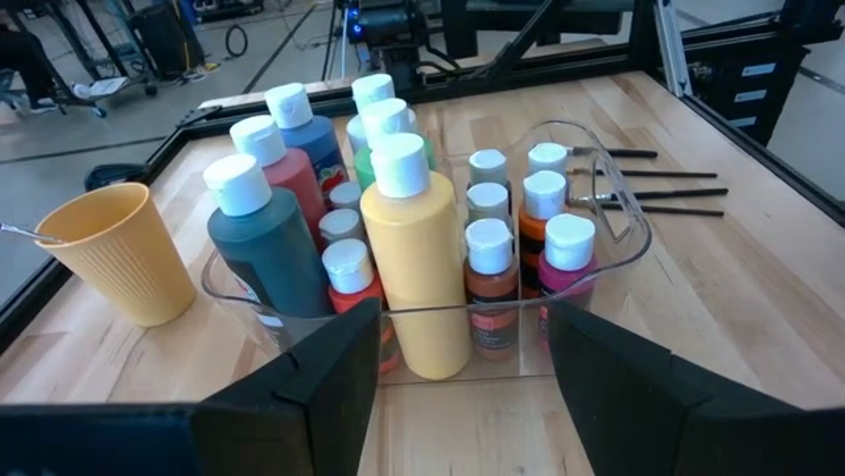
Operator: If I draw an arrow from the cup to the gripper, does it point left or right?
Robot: right
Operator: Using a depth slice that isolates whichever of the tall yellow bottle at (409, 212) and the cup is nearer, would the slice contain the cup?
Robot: no
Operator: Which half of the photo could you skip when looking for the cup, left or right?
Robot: right
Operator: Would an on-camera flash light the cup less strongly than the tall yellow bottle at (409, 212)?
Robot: yes
